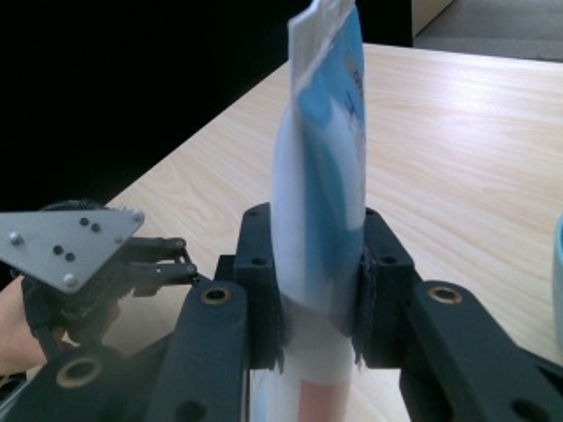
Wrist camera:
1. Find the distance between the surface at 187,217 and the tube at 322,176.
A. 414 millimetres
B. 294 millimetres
A. 414 millimetres
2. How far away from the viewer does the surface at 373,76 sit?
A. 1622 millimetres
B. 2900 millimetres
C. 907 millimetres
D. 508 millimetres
D. 508 millimetres
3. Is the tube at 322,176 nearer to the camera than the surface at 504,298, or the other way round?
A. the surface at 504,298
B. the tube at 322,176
B. the tube at 322,176
